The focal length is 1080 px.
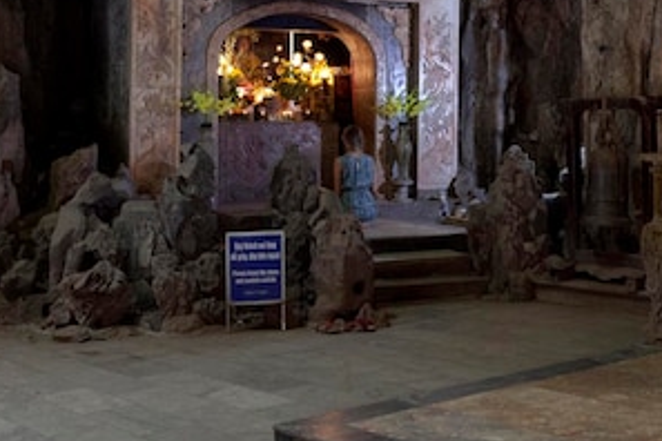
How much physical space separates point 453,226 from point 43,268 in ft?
17.1

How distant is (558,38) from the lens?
18.1m

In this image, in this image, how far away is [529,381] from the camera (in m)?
6.87

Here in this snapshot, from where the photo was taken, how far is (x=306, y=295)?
10463 mm

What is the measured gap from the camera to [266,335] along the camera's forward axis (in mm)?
9685

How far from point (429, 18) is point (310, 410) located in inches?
461

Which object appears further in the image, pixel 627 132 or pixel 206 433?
pixel 627 132

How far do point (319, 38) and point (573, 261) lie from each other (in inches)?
404

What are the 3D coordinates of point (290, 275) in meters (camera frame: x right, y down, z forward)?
(-0.37, 0.52, 10.51)

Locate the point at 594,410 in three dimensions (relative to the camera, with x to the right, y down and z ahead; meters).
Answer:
(1.49, 1.08, 6.06)

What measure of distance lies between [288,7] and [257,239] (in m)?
7.73

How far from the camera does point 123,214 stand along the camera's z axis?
10848 mm

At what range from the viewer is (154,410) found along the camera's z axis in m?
6.97

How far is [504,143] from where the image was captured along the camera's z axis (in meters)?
18.7

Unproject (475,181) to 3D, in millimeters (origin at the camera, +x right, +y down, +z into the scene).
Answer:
(2514, -673, 18552)

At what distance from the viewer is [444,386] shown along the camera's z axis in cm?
741

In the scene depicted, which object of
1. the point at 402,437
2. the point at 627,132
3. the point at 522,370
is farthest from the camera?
the point at 627,132

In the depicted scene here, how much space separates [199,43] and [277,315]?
23.4ft

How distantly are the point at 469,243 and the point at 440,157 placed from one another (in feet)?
18.3

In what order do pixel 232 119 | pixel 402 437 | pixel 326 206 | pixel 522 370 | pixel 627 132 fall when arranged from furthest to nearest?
pixel 232 119, pixel 627 132, pixel 326 206, pixel 522 370, pixel 402 437

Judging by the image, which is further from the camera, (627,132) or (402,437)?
(627,132)

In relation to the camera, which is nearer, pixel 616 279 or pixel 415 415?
pixel 415 415

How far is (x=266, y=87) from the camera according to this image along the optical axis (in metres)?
18.9
